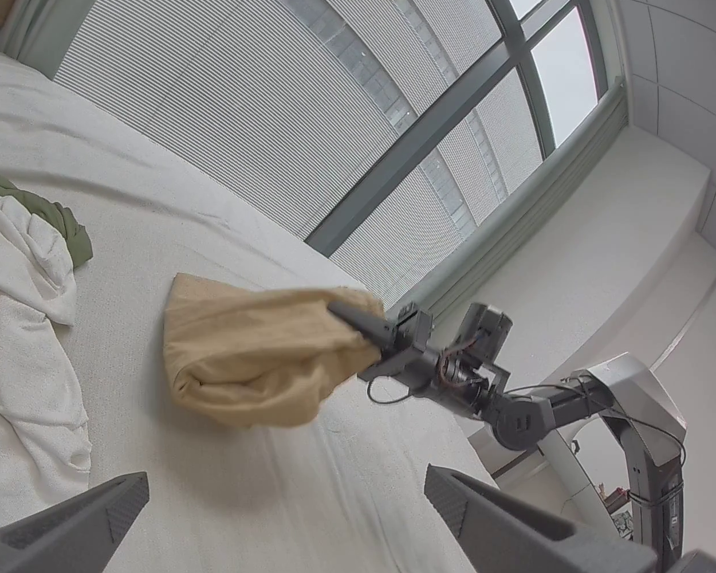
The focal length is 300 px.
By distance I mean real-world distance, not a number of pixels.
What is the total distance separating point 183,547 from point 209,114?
4.065ft

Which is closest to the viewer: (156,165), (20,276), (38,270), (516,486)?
(20,276)

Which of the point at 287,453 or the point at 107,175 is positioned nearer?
the point at 287,453

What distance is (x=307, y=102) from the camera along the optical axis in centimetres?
112.5

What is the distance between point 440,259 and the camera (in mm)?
1918

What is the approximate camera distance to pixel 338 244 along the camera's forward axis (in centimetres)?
148.9

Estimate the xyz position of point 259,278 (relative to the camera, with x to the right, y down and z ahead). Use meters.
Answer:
(-0.198, -0.019, 0.582)

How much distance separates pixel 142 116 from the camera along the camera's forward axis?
80.0cm

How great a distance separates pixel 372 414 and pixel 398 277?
4.458 feet

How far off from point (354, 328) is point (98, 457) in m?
0.250

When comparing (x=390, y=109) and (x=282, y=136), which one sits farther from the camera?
(x=390, y=109)

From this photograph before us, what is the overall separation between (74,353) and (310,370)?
204 millimetres

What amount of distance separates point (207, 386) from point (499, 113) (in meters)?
1.856

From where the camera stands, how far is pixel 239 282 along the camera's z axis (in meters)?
0.497

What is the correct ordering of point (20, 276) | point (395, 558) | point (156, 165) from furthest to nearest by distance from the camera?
point (156, 165) → point (395, 558) → point (20, 276)

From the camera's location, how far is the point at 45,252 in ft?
0.518

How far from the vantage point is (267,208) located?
1.290 meters

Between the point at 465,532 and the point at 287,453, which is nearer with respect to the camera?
the point at 465,532

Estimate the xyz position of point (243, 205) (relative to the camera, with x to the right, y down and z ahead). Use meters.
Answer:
(-0.393, -0.296, 0.991)

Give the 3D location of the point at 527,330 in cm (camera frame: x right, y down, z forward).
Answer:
(108.8, 24.7, 182.1)

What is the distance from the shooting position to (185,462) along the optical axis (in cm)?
18.5

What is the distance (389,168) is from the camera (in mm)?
1422

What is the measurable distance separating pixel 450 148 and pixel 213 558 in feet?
5.594
